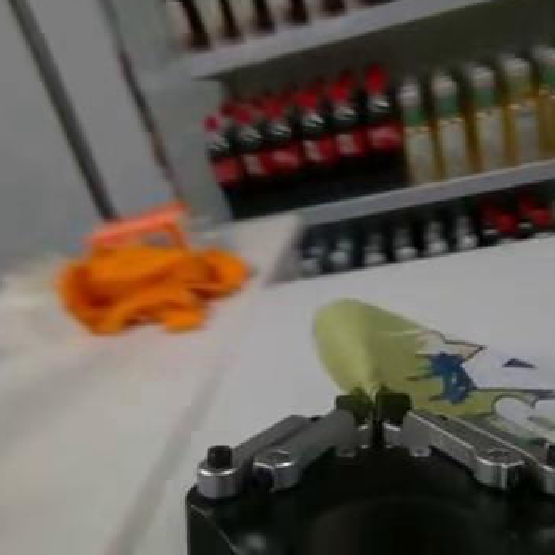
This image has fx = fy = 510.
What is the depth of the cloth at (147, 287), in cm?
68.0
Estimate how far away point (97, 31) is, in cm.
159.9
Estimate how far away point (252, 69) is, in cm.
133.8
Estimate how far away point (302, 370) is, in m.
0.477
